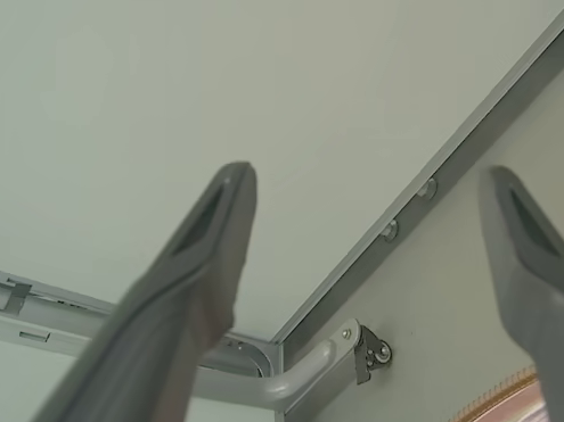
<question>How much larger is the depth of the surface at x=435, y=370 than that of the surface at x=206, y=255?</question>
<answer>659 mm more distance.</answer>
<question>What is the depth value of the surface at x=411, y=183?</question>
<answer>The camera is 803 mm from the surface at x=411, y=183.</answer>
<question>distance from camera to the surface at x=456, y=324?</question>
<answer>Close to 741 mm.</answer>
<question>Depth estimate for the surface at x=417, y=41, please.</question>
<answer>It's 649 mm away.</answer>
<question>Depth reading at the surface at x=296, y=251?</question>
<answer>It's 885 mm away.</answer>
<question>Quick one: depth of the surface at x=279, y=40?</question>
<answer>644 mm, roughly.</answer>
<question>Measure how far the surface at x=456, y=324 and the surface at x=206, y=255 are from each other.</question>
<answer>The distance is about 707 mm.</answer>
